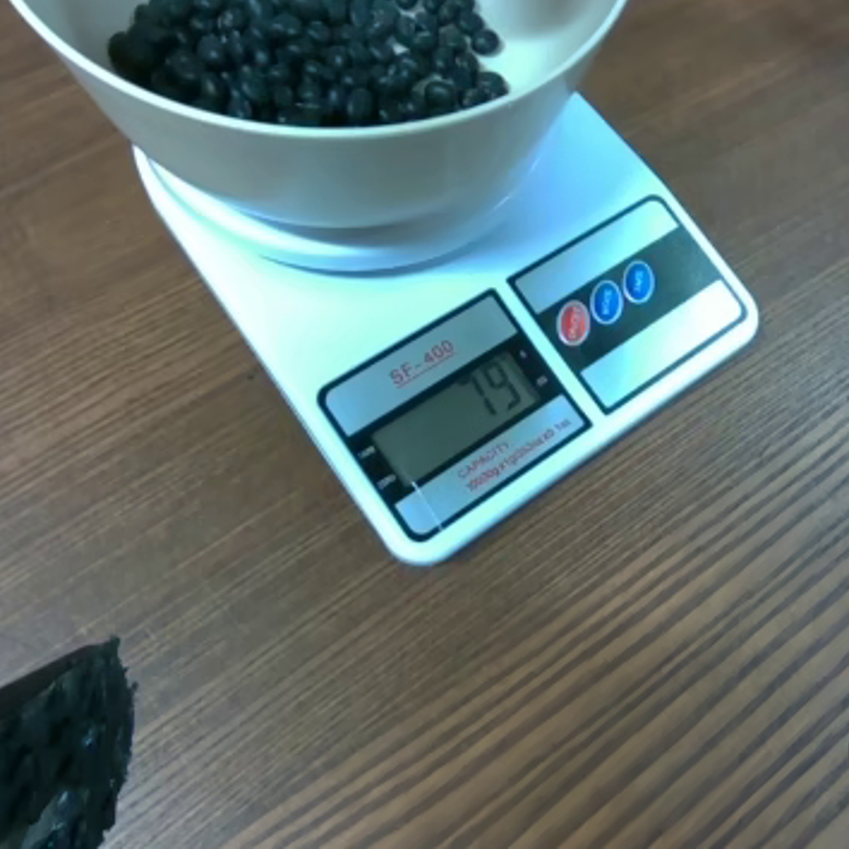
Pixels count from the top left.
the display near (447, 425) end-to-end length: 5.0 centimeters
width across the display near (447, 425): 2.2 centimeters
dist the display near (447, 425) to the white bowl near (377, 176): 8.0 centimeters
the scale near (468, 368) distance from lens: 24.5 centimeters
